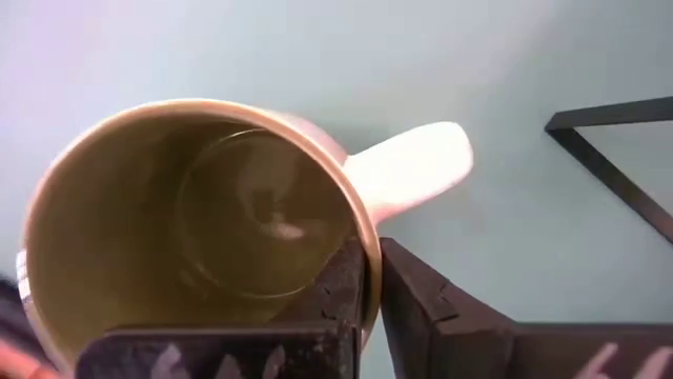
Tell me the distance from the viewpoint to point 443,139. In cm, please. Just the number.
11.7

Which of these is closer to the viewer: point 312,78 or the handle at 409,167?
handle at 409,167

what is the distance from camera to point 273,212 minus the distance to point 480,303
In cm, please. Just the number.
8.6

